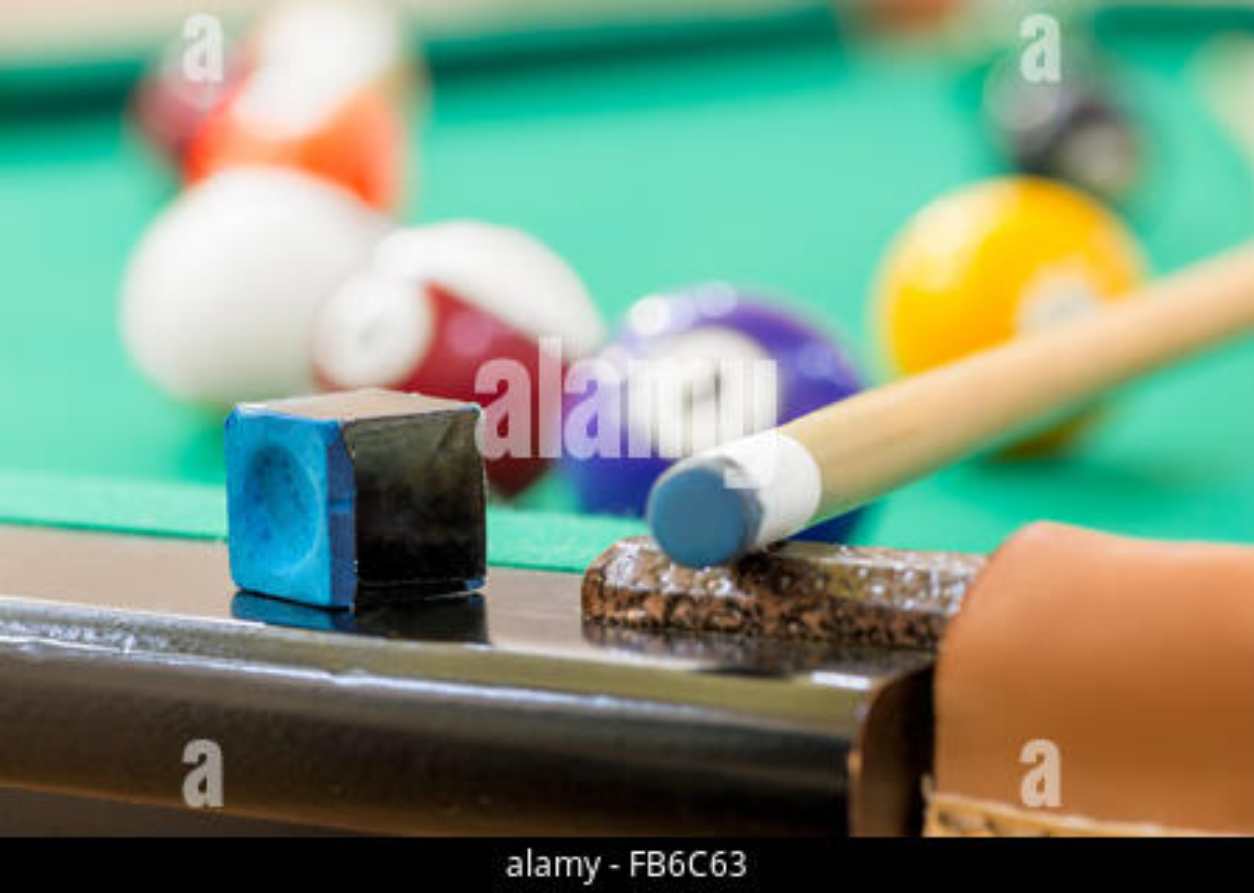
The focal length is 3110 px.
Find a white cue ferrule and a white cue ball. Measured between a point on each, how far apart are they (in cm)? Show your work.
White cue ferrule: at (775, 481), depth ≈ 40.3 cm
White cue ball: at (241, 283), depth ≈ 63.5 cm
Gap in the image plane ≈ 10.5 cm
Depth gap = 63.5 − 40.3 = 23.2 cm
Straight-line distance = √(gap in the image plane² + depth gap²) = √(10.5² + 23.2²) = 25.5 cm
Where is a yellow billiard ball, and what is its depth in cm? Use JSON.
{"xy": [1001, 272], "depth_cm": 65.0}
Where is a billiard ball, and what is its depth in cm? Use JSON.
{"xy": [694, 389], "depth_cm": 54.4}
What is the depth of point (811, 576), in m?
0.41
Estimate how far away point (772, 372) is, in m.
0.56
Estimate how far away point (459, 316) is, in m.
0.59
